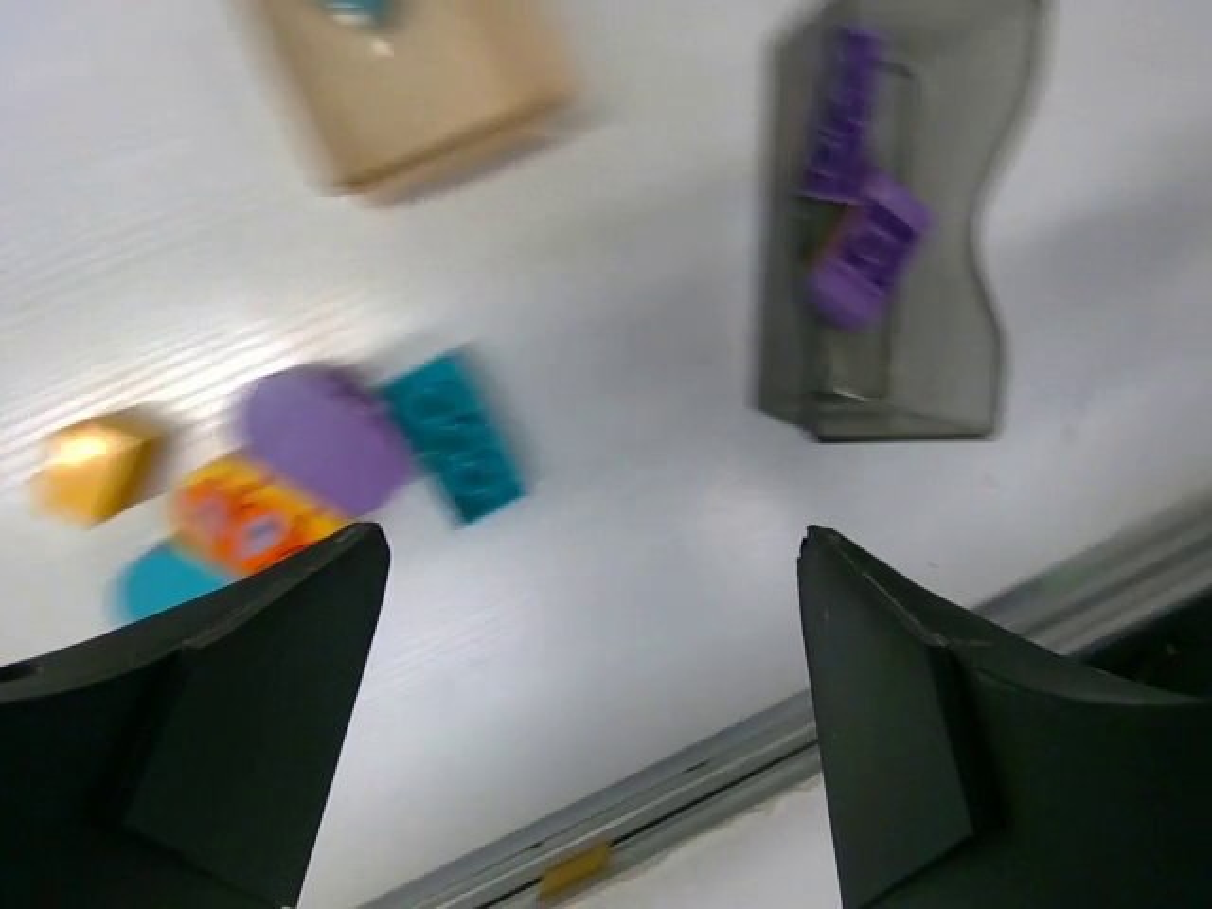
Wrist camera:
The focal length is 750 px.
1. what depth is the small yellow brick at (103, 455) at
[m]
0.252 m
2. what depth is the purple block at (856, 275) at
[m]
0.300 m
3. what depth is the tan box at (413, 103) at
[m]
0.278 m
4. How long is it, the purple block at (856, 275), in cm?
5.8 cm
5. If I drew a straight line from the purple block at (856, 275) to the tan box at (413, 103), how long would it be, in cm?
18.5 cm
